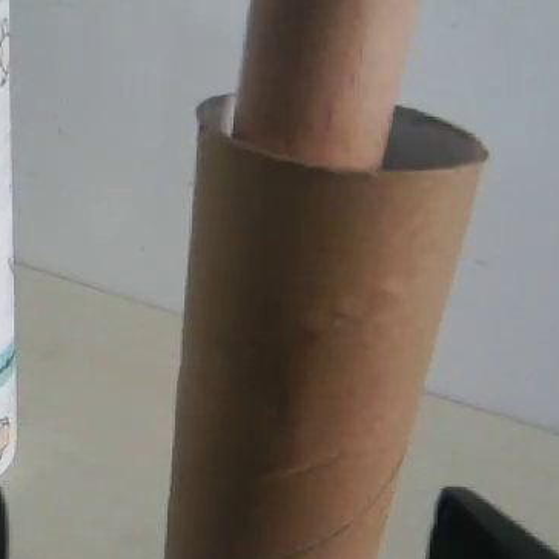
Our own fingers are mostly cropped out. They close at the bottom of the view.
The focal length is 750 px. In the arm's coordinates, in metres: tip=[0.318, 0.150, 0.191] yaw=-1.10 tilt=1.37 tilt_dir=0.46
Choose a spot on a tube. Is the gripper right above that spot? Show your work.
Tube: at (307, 429)
Going straight down, the gripper lands: below the picture
Offset right in the picture: about 0.014 m
Offset up in the picture: about 0.020 m
Picture right, in the arm's axes = (cos(yaw), sin(yaw)) = (cos(-1.10), sin(-1.10)) = (0.454, -0.891)
Picture up, in the arm's axes = (-sin(yaw), cos(yaw)) = (0.891, 0.454)
Move = offset right * picture right + offset up * picture up = 0.014 * (0.454, -0.891) + 0.020 * (0.891, 0.454) = (0.024, -0.003) m
Goal = tip + move = (0.318, 0.150) + (0.024, -0.003) = (0.342, 0.147) m
Length of the move = sqrt(0.024^2 + (-0.003)^2) = 0.024 m
Lined up (within 0.02 m)? 0.024 >= 0.02, so no
